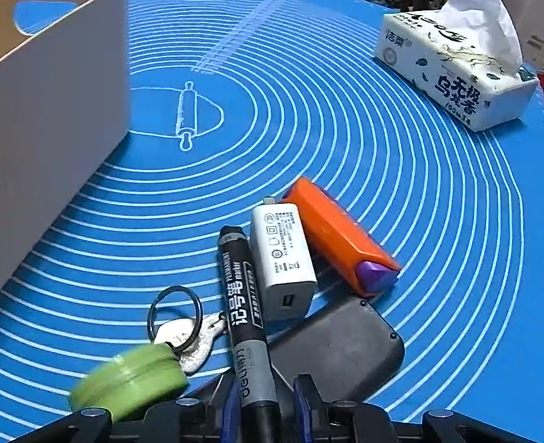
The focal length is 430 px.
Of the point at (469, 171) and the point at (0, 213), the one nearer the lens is the point at (0, 213).
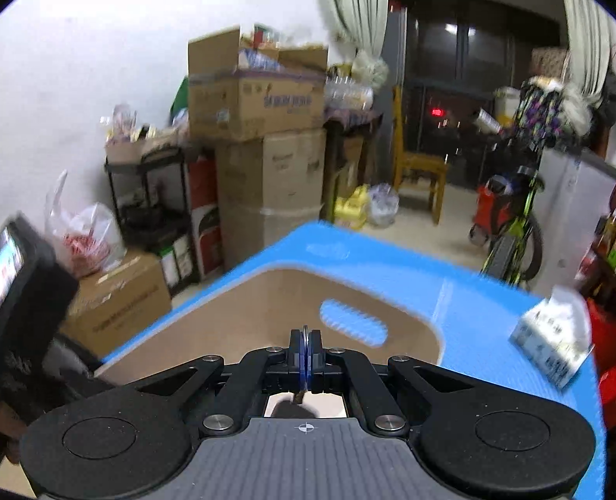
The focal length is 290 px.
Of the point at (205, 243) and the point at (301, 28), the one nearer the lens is the point at (205, 243).
